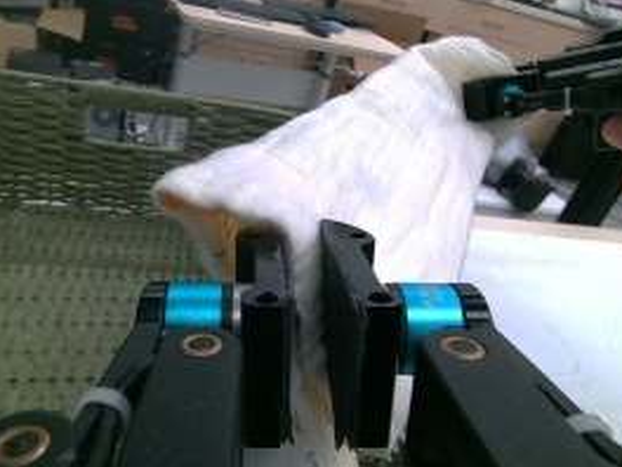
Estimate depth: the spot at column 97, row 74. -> Around 1699 millimetres.
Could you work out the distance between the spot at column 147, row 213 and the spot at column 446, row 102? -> Around 274 millimetres.
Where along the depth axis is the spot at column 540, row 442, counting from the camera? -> Around 56 millimetres.
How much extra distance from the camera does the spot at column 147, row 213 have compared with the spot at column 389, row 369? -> Around 365 millimetres.
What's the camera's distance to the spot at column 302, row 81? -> Around 2131 millimetres.
